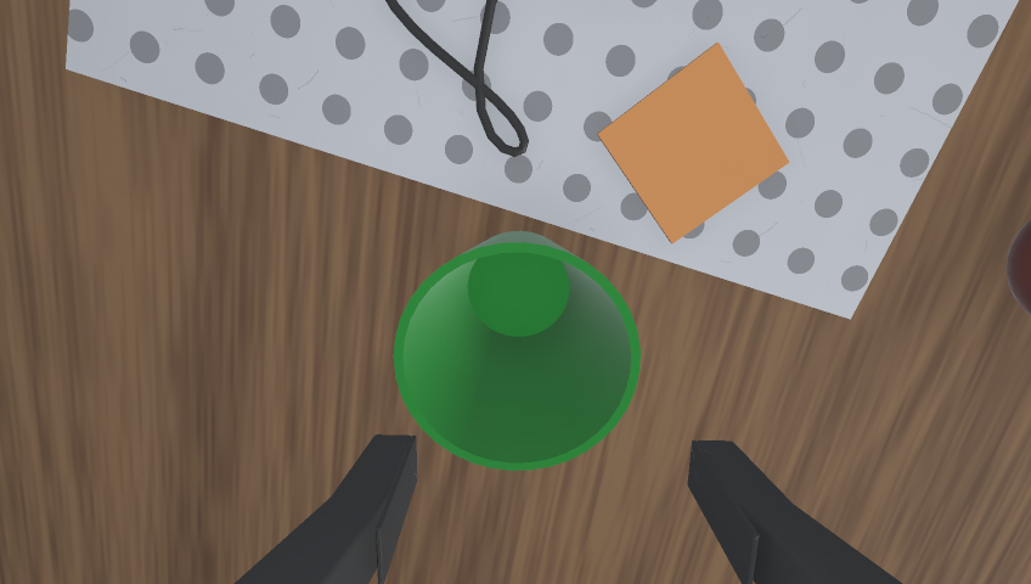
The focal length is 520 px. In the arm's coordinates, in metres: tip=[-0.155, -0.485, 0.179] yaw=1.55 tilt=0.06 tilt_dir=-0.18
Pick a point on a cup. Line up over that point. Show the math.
Cup: pixel (517, 354)
Spot straight below the gripper: (537, 299)
Error right in the picture ~ -0.010 m
Error up in the picture ~ -0.021 m
Picture right, in the arm's axes = (cos(yaw), sin(yaw)) = (cos(1.55), sin(1.55)) = (0.021, 1.000)
Picture up, in the arm's axes = (-sin(yaw), cos(yaw)) = (-1.000, 0.021)
Move = error right * picture right + error up * picture up = -0.010 * (0.021, 1.000) + (-0.021) * (-1.000, 0.021) = (0.021, -0.010) m
New position = tip + move = (-0.155, -0.485) + (0.021, -0.010) = (-0.134, -0.495) m
Distance to move = sqrt(0.021**2 + (-0.010)**2) = 0.023 m
Already lined up (within 0.02 m)? 0.023 >= 0.02, so no
